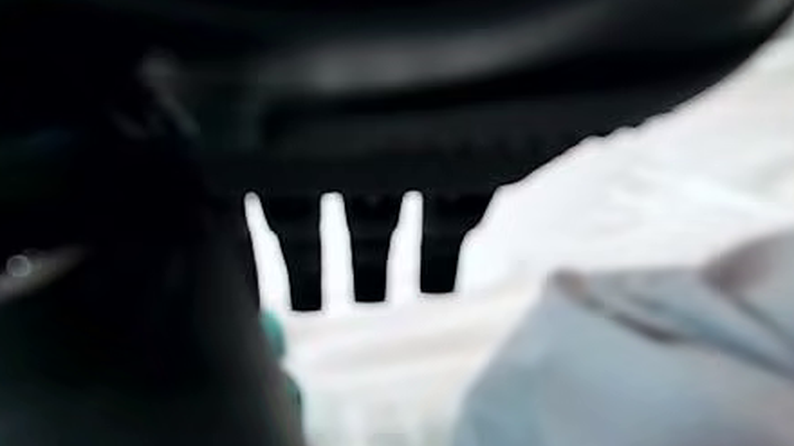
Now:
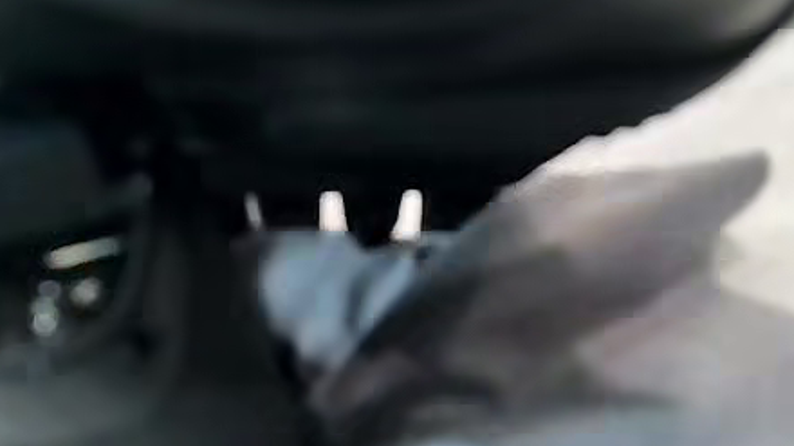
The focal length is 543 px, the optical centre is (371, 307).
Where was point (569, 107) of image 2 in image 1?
on the gripper
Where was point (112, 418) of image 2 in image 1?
moved
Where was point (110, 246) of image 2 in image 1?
moved
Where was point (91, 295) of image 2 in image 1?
moved
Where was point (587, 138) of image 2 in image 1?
on the gripper
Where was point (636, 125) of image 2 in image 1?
on the gripper
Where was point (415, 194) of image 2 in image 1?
on the gripper
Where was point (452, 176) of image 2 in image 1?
on the gripper
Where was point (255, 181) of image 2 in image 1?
on the gripper
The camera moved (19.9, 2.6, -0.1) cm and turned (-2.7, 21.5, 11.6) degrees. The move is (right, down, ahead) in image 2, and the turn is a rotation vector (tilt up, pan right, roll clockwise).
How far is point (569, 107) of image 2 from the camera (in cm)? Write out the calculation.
Match in image 1: it moves with the camera, so can't triangulate
Depth ≈ 6.2 cm
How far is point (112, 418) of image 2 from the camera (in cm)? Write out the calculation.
Match in image 1: it moved, so can't triangulate
Depth ≈ 6.8 cm
